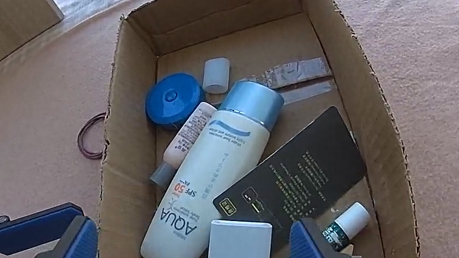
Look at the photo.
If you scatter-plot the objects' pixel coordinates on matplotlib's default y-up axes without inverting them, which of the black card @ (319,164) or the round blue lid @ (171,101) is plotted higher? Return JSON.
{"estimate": "the black card"}
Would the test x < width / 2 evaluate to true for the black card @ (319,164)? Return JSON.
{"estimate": "no"}
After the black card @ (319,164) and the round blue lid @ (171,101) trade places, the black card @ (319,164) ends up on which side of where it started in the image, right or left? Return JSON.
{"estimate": "left"}
